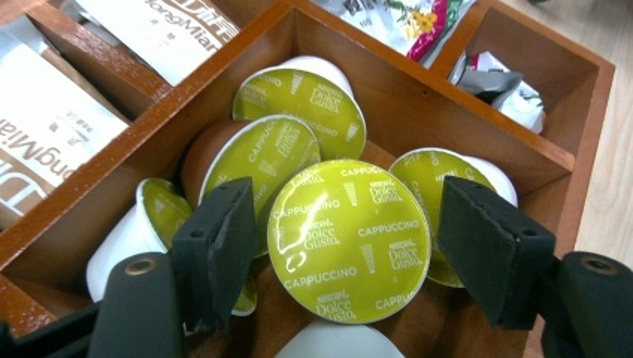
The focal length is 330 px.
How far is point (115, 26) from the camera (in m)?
0.112
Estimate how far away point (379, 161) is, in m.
0.158
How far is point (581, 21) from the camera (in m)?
0.238
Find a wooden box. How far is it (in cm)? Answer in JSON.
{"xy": [420, 114], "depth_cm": 13.1}
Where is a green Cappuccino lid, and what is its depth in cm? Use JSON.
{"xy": [350, 239], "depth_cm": 10.3}
